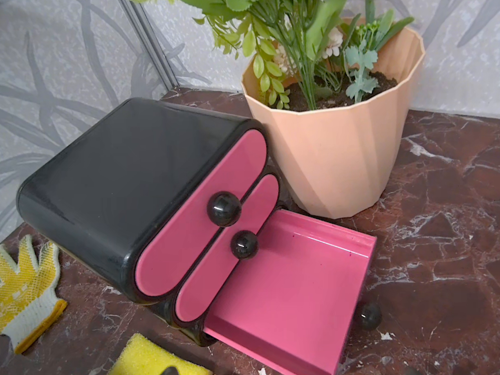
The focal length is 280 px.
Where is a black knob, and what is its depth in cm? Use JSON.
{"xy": [224, 207], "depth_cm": 24.1}
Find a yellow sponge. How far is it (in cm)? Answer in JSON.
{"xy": [142, 362], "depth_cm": 32.2}
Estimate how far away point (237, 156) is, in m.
0.264
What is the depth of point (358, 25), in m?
0.328
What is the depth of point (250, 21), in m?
0.289
